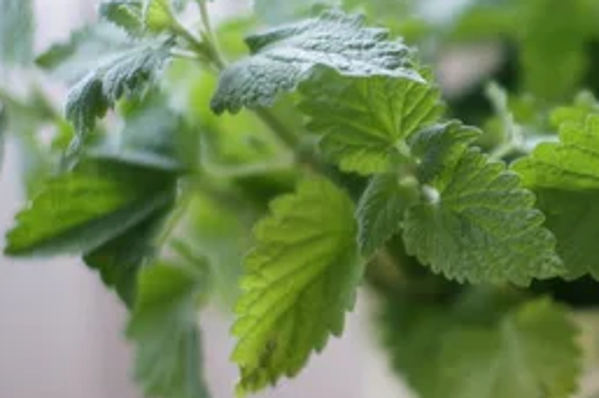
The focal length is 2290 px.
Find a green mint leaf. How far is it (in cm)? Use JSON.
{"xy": [294, 282], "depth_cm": 54.0}
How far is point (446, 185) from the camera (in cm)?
53.4
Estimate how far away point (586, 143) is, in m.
0.543
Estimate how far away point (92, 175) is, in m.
0.568
